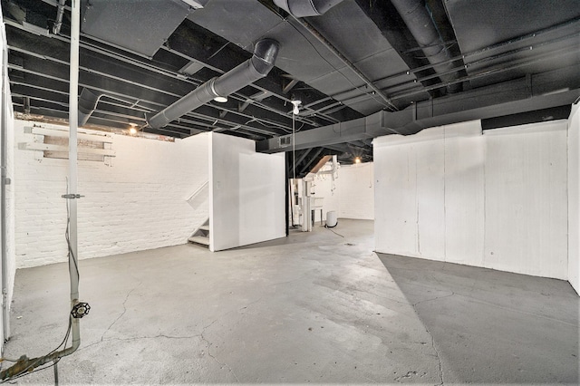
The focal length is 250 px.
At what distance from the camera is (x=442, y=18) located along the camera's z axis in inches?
76.4

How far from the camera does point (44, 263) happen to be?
12.7ft

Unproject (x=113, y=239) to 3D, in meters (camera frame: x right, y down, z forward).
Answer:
(-3.20, 0.85, 4.52)

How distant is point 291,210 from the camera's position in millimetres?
7742

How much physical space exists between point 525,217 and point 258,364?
3843mm

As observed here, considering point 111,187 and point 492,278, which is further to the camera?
point 111,187

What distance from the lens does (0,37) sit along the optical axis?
1.57m

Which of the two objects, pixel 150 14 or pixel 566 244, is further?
pixel 566 244

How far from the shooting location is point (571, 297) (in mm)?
2555

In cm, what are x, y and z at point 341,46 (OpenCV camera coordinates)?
(42, -121, 205)

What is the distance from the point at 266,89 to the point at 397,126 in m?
1.95

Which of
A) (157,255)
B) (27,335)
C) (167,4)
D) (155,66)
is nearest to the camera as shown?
(167,4)

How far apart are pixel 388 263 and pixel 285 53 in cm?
327

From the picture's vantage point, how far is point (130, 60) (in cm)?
230

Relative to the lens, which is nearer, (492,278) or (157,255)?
(492,278)

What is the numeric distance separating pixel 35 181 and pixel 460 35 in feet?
18.5

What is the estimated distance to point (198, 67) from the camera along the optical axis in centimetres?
268

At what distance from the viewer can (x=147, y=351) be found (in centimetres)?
174

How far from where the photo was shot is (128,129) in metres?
4.72

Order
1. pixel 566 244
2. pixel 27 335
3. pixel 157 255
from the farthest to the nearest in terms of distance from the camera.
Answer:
pixel 157 255 → pixel 566 244 → pixel 27 335

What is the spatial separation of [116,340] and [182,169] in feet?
13.5

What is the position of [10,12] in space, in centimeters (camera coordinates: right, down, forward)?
(-193, -125, 171)

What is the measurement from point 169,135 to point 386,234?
4.84m
